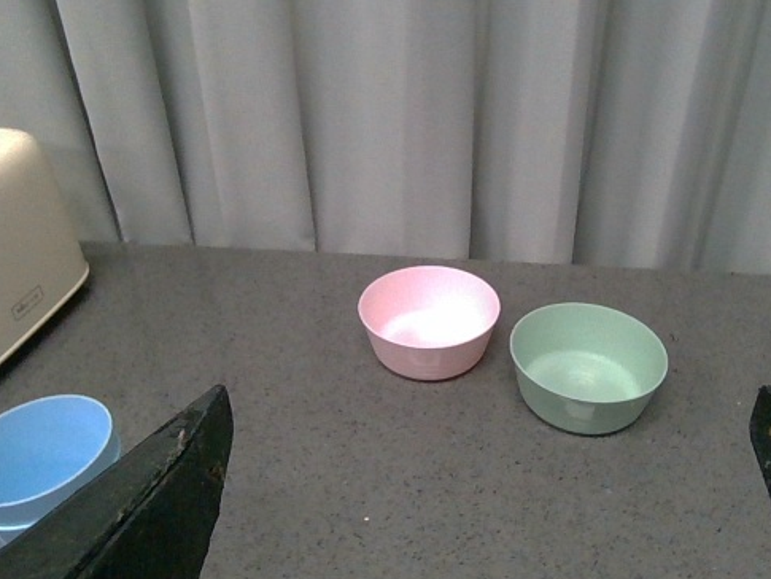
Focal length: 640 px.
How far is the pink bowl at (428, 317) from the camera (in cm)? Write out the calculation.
True size ~ 11.2 cm
Edge pixels: (363, 322), (495, 322)
Apparent size = 495 - 363 = 132 px
Distance from the camera = focal length * true size / apparent size = 640 * 11.2 / 132 = 54.3 cm
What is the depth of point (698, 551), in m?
0.384
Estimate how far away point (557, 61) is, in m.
0.575
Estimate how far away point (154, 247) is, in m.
0.712
